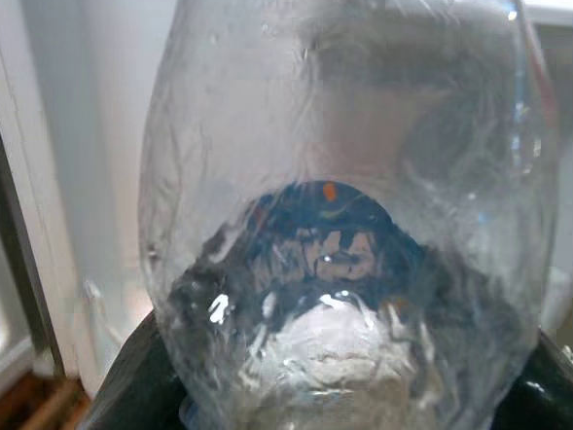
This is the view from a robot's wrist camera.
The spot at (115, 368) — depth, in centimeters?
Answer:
6.8 centimeters
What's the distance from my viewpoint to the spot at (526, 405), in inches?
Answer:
2.4 inches
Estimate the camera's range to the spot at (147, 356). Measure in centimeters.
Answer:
6.8 centimeters
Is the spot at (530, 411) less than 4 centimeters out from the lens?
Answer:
no
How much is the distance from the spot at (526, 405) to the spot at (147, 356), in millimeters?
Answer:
63 millimeters
